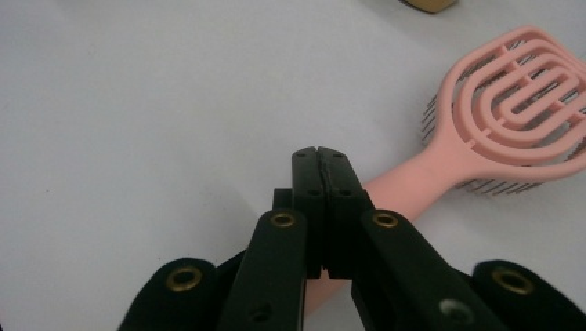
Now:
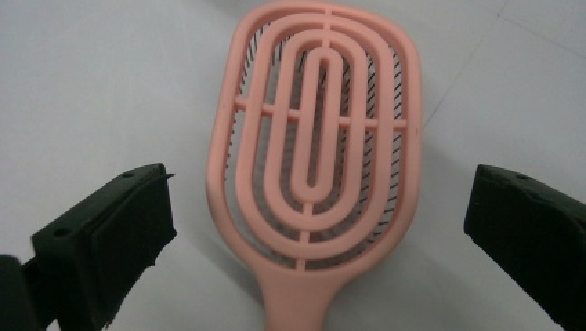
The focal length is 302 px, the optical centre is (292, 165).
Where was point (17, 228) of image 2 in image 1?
[209, 90]
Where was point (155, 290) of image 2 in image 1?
hidden
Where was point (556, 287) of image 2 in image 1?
on the gripper
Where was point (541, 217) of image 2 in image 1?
on the gripper
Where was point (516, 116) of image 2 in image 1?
out of view
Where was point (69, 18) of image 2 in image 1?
out of view
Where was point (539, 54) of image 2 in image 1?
out of view
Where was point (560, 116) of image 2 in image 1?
out of view
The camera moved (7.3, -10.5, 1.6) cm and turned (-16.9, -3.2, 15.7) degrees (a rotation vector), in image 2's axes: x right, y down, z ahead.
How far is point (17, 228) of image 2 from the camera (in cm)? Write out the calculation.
Match in image 1: (209, 90)
Lens distortion: small
Without the rotation = (209, 90) rotated by (16.9, 3.2, -15.7) degrees = (187, 15)
Parallax in y = 15 − 228 = -213 px
Pixels from centre = 15 − 165 = -150 px
Depth = (focal length × move down − pixels from centre × move ahead) ÷ parallax = (302 × (-10.5) − (-150) × 1.6) ÷ (-213) = (-3171 − (-240)) ÷ (-213) = -2931 ÷ (-213) = 13.8 cm
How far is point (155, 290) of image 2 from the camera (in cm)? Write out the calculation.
Match in image 1: hidden, so can't triangulate
Depth by eye ≈ 12.8 cm
